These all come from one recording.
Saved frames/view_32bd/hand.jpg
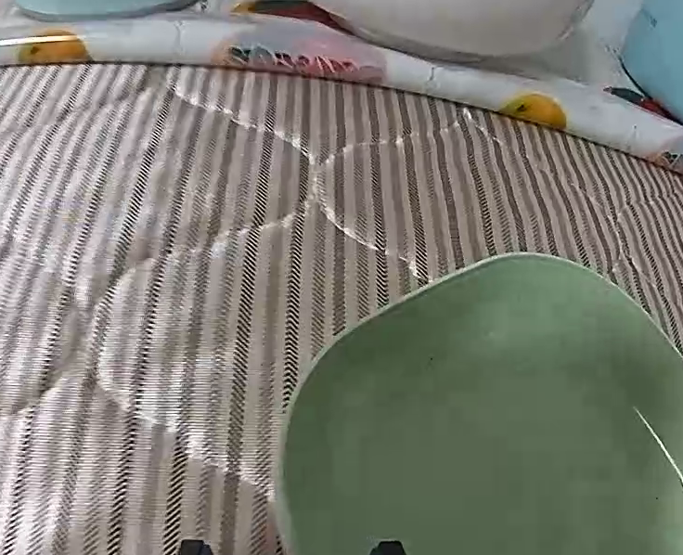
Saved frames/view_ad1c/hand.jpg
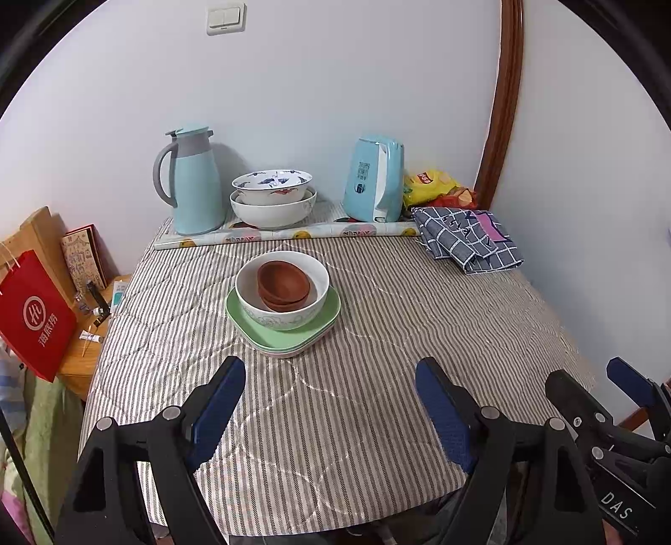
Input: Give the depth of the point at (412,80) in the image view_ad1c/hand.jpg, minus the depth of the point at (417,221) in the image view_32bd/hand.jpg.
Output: 0.306 m
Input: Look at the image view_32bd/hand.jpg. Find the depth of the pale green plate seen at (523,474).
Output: 0.162 m
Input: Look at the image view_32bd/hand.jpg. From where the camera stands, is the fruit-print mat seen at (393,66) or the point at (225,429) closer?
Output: the point at (225,429)
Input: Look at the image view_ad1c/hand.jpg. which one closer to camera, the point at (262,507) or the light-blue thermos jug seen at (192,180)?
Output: the point at (262,507)
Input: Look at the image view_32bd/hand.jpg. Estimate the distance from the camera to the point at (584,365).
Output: 0.181 m
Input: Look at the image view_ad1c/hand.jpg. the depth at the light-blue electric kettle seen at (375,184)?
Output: 0.553 m
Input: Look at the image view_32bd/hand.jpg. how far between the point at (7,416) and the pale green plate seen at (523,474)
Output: 0.161 m
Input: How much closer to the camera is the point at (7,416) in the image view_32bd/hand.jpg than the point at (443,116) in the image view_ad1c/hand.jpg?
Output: 0.465 m
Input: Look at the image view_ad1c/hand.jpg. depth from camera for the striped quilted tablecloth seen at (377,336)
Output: 0.362 m
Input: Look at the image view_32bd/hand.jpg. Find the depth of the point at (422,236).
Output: 0.228 m
